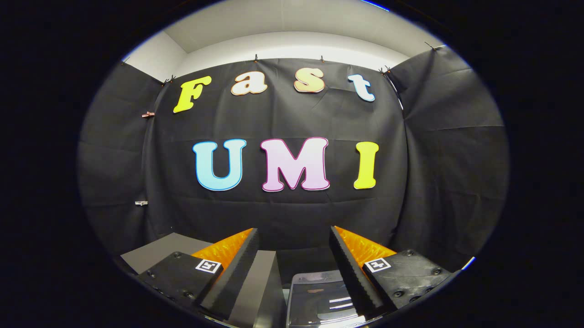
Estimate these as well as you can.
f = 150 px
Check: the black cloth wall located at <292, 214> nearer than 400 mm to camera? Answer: No
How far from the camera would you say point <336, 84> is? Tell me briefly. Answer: About 837 mm.
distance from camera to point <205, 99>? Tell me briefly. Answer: Point <205, 99> sits about 760 mm away.
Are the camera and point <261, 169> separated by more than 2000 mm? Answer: No
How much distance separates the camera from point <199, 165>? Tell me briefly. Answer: That's 753 mm.
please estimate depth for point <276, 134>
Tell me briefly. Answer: The camera is 800 mm from point <276, 134>.
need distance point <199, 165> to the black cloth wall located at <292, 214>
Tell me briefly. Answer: That's roughly 630 mm.
